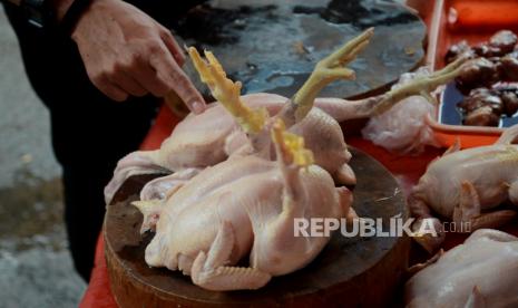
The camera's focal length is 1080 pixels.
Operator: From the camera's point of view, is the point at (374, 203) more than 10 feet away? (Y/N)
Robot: N
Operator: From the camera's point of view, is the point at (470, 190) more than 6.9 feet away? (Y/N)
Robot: N
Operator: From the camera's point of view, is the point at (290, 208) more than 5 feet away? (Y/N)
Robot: N
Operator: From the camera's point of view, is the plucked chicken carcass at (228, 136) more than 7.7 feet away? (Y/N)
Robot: N
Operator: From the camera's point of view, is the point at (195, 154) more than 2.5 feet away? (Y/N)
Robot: Y
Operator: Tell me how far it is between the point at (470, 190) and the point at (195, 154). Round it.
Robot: About 1 foot
